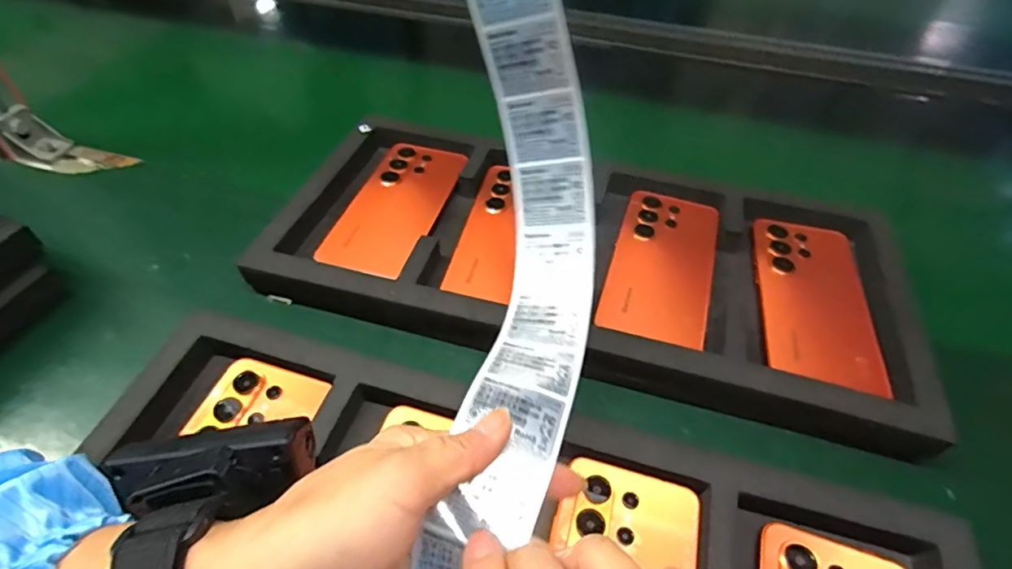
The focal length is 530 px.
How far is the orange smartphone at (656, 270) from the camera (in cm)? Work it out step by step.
Edge pixels: (681, 198), (648, 338)
Physical size parallel to the image plane ~ 11.5 cm
Size in pixels = sqrt((681 - 648)**2 + (338 - 198)**2) = 144 px
Distance from the camera = focal length * physical size / size in pixels = 530 * 11.5 / 144 = 42.3 cm
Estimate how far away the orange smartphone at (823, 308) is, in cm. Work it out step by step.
Edge pixels: (756, 219), (891, 398)
Physical size parallel to the image plane ~ 17.0 cm
Size in pixels = sqrt((891 - 756)**2 + (398 - 219)**2) = 224 px
Distance from the camera = focal length * physical size / size in pixels = 530 * 17.0 / 224 = 40.2 cm
